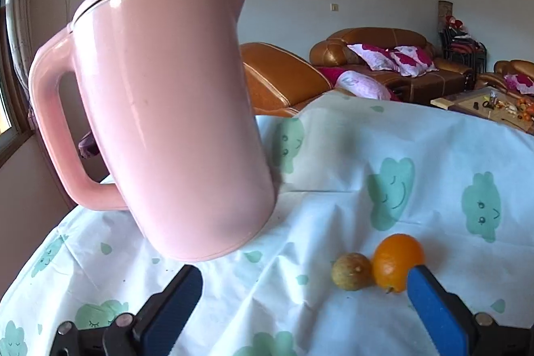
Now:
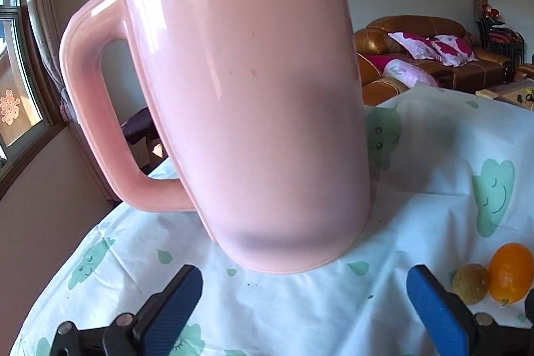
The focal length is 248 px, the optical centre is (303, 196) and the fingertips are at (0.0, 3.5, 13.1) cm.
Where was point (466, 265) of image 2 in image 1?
[347, 254]
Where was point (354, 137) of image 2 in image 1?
[245, 148]
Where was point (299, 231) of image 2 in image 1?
[203, 226]
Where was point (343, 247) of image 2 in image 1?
[242, 239]
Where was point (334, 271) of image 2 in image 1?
[233, 259]
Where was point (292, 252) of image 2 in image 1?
[200, 243]
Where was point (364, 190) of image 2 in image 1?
[264, 192]
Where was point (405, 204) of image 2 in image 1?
[301, 201]
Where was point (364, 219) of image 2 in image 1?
[265, 216]
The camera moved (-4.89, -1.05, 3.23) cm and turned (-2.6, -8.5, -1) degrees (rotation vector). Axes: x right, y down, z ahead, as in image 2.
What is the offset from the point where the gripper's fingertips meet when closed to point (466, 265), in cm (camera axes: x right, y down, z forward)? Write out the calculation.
Same point in image 1: (347, 254)
Lens distortion: too large to triangulate
Depth: about 12.4 cm
Right of the camera: about 10.1 cm
Down from the camera: about 4.2 cm
Offset = (right, down, depth) - fingertips = (10.1, 4.2, 12.4) - (0.0, 3.5, 13.1) = (10.1, 0.7, -0.7) cm
If I closed now, would that point be between the fingertips? no
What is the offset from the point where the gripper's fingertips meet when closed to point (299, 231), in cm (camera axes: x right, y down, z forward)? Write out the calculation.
Same point in image 1: (203, 226)
Lens distortion: too large to triangulate
Depth: about 14.8 cm
Right of the camera = (x - centre x) * depth / focal length = (299 - 303) * 14.8 / 248 = -0.2 cm
Down from the camera = (y - centre y) * depth / focal length = (231 - 196) * 14.8 / 248 = 2.1 cm
Offset = (right, down, depth) - fingertips = (-0.2, 2.1, 14.8) - (0.0, 3.5, 13.1) = (-0.2, -1.4, 1.7) cm
If I closed now, would that point be between the fingertips? no
